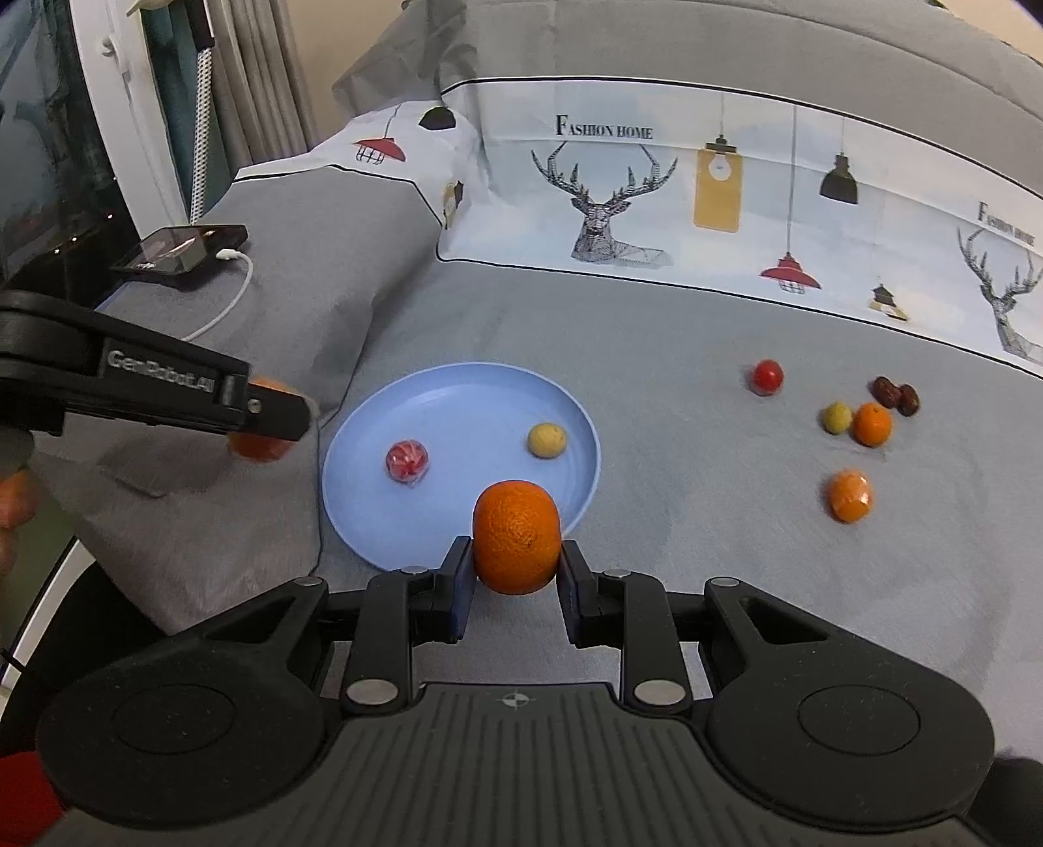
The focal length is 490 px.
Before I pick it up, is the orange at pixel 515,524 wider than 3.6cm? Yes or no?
No
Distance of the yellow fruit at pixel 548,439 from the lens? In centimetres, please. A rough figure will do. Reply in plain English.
From the viewpoint of this photo, the yellow fruit at pixel 548,439 is 35cm away.
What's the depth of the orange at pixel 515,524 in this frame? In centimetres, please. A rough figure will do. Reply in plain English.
Along the camera's viewing axis, the orange at pixel 515,524 is 13cm out.
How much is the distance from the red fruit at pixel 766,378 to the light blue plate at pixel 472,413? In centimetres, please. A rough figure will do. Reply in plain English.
The red fruit at pixel 766,378 and the light blue plate at pixel 472,413 sit about 26cm from each other.
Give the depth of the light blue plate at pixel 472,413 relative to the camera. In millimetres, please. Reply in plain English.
Measured from the camera, the light blue plate at pixel 472,413 is 395mm away.
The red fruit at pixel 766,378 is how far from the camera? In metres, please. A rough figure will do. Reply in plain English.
From the lens, the red fruit at pixel 766,378 is about 0.39m away.
